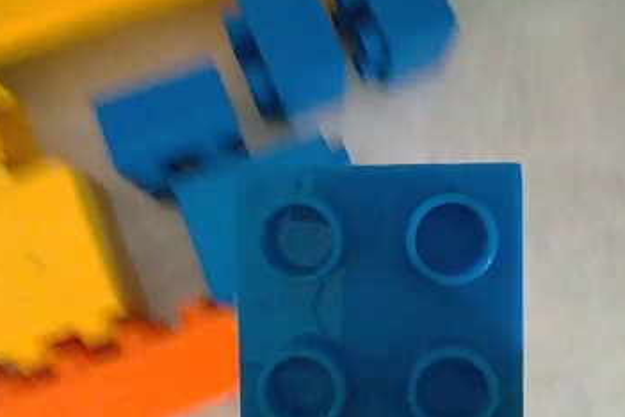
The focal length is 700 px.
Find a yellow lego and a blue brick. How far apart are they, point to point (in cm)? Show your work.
Yellow lego: at (41, 269), depth ~ 16.2 cm
Blue brick: at (381, 273), depth ~ 7.4 cm
Offset in the image plane ~ 7.9 cm
Depth offset = 16.2 - 7.4 = 8.8 cm
Distance = sqrt(offset in the image plane**2 + depth offset**2) = sqrt(7.9**2 + 8.8**2) = 11.8 cm
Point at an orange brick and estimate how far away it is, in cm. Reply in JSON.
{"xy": [100, 394], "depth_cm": 16.0}
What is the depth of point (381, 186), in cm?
7.4
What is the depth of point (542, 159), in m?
0.210
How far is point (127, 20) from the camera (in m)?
0.204
